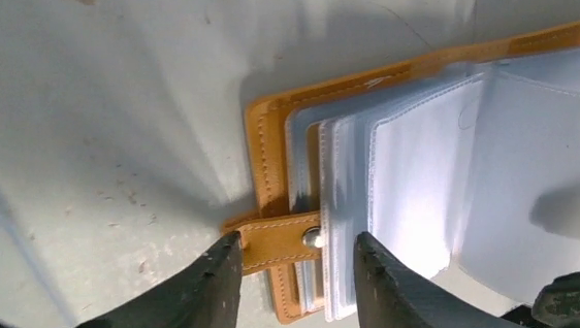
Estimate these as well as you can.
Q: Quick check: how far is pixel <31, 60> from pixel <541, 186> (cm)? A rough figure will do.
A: Approximately 16 cm.
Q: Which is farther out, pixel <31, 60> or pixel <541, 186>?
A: Pixel <541, 186>.
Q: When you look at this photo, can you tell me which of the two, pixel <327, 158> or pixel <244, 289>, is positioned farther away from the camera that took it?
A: Pixel <244, 289>.
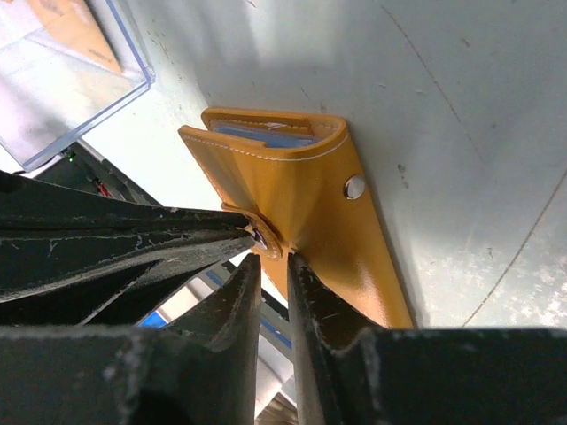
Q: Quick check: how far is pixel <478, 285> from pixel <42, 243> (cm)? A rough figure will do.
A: Approximately 12 cm.
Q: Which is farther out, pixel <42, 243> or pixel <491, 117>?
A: Pixel <42, 243>.
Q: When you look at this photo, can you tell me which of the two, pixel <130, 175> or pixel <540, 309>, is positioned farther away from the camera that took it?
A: Pixel <130, 175>.
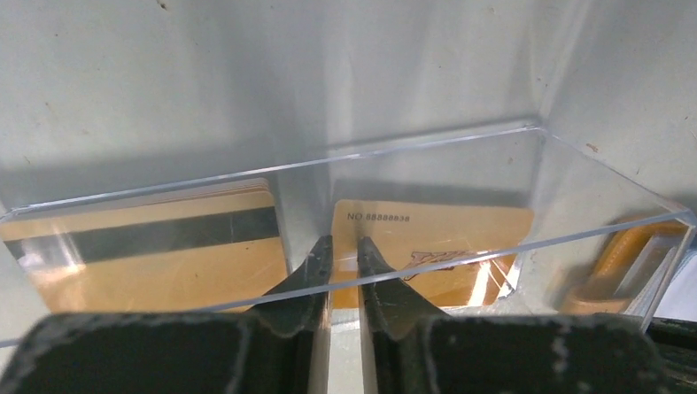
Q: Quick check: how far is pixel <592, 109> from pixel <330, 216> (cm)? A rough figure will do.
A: Approximately 11 cm.
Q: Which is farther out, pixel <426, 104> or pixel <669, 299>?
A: Pixel <669, 299>.
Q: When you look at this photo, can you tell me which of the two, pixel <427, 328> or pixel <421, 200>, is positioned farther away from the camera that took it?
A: Pixel <421, 200>.
